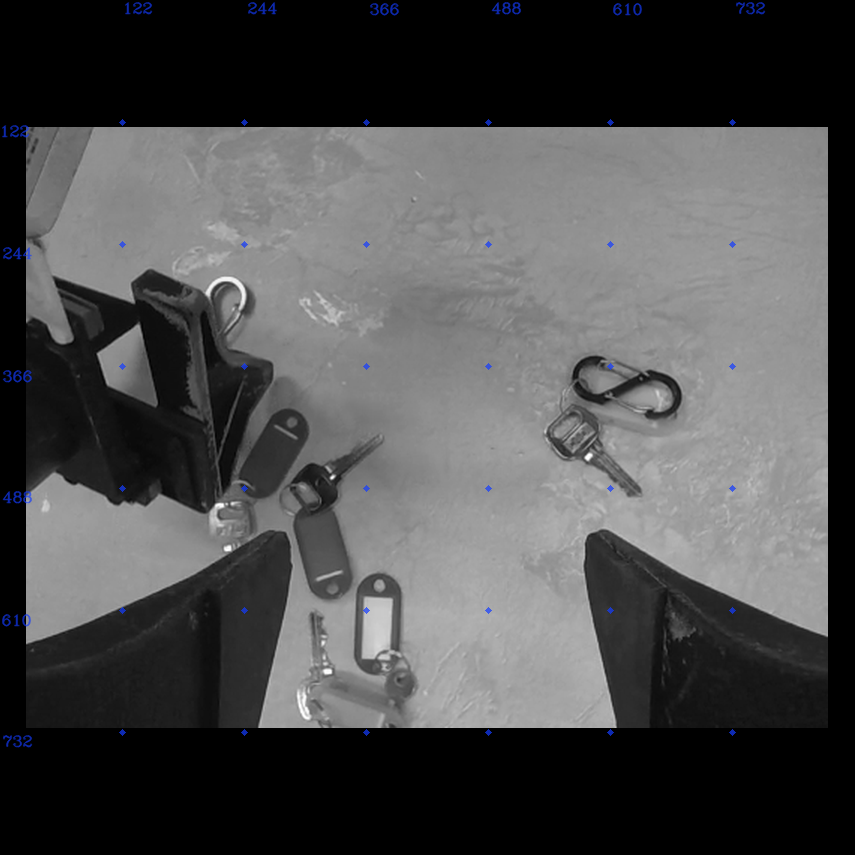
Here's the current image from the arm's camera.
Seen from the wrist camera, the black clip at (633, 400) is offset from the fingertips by 9 cm to the right.
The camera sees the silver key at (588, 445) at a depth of 28 cm.
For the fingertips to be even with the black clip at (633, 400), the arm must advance 12 cm.
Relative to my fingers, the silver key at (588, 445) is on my right.
